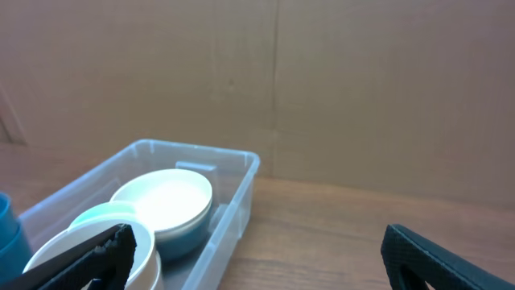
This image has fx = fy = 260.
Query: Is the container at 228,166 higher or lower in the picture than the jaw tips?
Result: Higher.
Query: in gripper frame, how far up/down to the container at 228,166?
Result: 18.7 centimeters down.
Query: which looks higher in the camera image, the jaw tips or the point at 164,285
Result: The jaw tips.
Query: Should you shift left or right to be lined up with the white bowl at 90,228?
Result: Left.
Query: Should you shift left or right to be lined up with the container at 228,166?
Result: Left.
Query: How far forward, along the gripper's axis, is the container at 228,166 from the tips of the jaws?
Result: 38.6 centimeters.
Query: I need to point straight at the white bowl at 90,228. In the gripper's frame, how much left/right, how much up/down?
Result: 14.8 centimeters to the left; 9.4 centimeters down.
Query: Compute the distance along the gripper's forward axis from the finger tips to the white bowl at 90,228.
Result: 10.7 centimeters.
